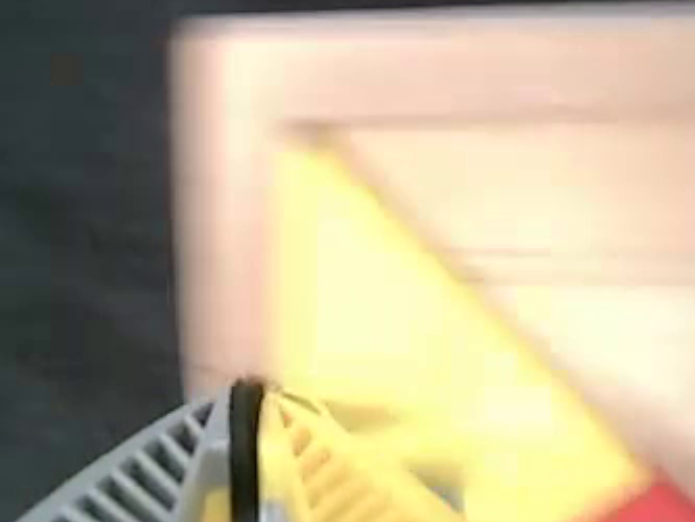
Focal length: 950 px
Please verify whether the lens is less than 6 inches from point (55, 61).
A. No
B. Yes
B. Yes
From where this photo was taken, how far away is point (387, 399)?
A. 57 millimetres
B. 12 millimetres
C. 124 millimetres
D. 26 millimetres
C. 124 millimetres
